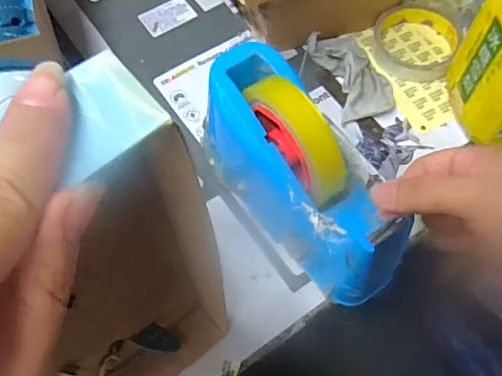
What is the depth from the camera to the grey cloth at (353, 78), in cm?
49.7
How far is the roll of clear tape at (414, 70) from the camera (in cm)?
51.4
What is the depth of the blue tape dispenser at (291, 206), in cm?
39.0
